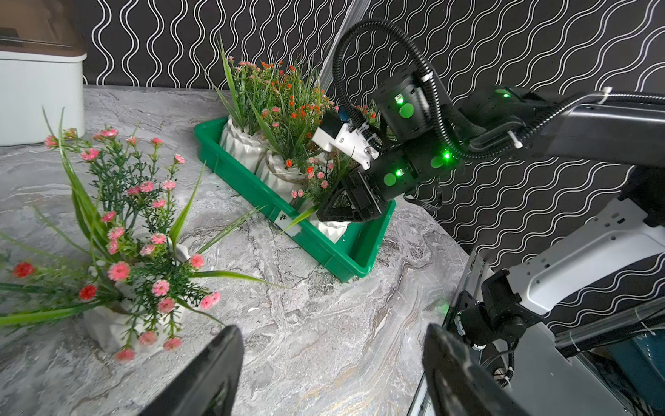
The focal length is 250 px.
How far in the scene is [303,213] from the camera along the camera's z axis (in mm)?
402

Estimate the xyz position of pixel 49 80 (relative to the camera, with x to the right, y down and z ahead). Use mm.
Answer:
(-338, -143, 299)

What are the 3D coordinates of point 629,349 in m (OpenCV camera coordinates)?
(0.723, 0.322, 0.626)

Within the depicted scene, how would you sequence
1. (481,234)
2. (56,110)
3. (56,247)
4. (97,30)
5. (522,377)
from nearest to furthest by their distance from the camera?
(56,247), (56,110), (97,30), (522,377), (481,234)

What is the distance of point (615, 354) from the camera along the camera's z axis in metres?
0.650

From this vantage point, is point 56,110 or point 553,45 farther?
point 553,45

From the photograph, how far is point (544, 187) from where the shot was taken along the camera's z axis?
0.624 m

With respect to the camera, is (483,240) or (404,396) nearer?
(404,396)

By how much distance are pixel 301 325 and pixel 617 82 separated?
750mm

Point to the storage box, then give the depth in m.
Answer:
[331,254], 0.418 m

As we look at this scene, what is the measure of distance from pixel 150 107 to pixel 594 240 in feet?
2.530

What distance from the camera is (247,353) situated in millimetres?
319

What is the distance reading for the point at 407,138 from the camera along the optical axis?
0.283m

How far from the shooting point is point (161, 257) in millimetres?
209

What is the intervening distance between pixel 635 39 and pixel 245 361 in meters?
0.850

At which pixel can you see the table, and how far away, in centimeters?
(310,297), 40.8 centimeters

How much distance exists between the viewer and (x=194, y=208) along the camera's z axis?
40.2 cm

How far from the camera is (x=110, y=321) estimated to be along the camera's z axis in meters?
0.221

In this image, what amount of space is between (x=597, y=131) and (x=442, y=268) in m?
0.443
